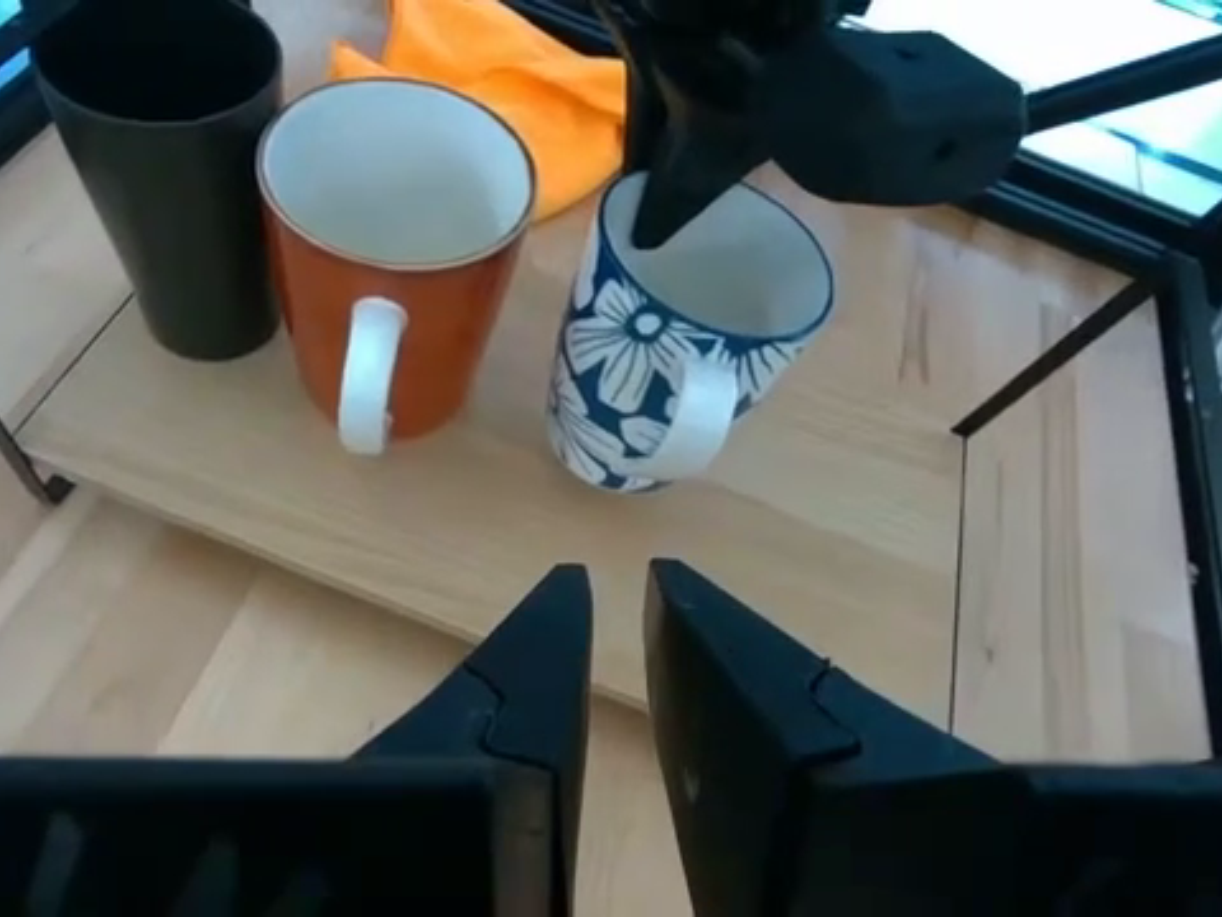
### Which is further off, the orange cup or the white handle seen at 380,317?
A: the white handle
B: the orange cup
B

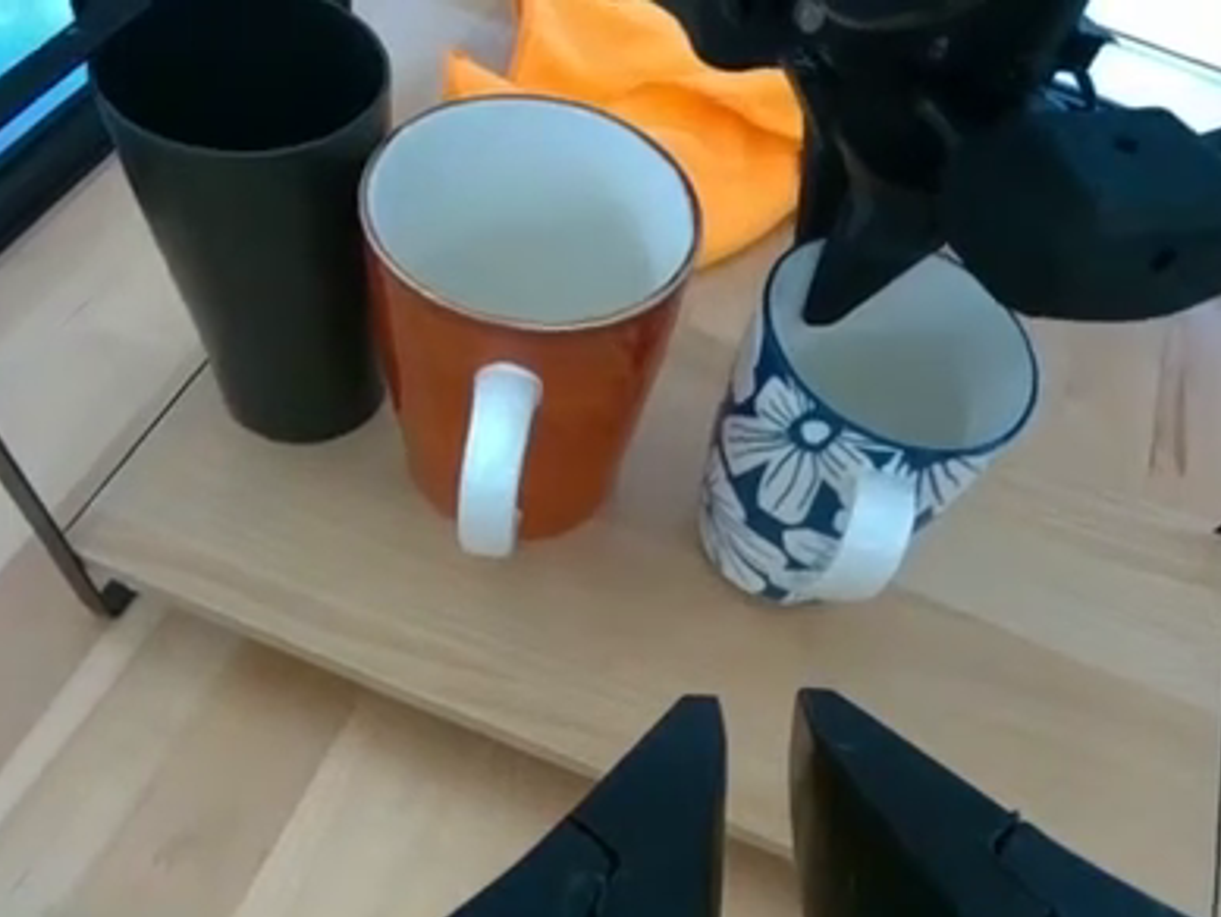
### Which is further off, the white handle seen at 506,381 or the orange cup?
A: the orange cup
B: the white handle
A

